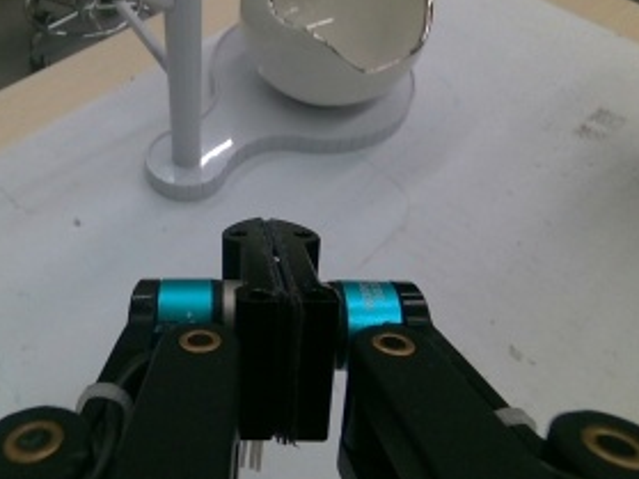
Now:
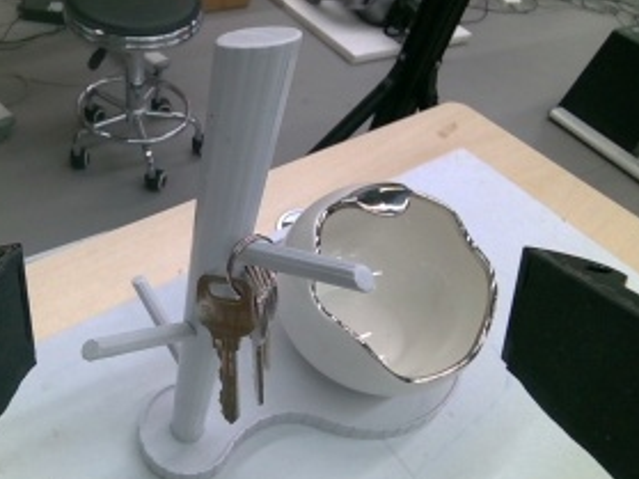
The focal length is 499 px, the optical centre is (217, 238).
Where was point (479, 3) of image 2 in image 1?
out of view
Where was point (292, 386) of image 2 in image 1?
[270, 119]
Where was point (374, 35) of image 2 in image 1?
out of view
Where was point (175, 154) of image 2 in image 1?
hidden
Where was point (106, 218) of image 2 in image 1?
hidden
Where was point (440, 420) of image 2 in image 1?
[401, 133]
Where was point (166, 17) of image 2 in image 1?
out of view
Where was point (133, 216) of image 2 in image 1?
hidden
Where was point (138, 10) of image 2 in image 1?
out of view
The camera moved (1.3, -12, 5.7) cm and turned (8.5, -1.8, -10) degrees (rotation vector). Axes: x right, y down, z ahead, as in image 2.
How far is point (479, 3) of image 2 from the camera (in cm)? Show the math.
Same point in image 1: out of view, so can't triangulate
Estimated depth ~ 259.4 cm
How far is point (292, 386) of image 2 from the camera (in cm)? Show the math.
Same point in image 1: (270, 119)
Lens distortion: small
Without the rotation = (270, 119) rotated by (-8.5, 1.8, 10) degrees = (298, 206)
Parallax in y = 206 - 386 = -180 px
Pixels from centre = 206 - 238 = -32 px
Depth = (focal length * move down - pixels from centre * move ahead) / parallax = (499 * (-12) - (-32) * 5.7) / (-180) = (-5988 - (-182.4)) / (-180) = -5805.6 / (-180) = 32.3 cm
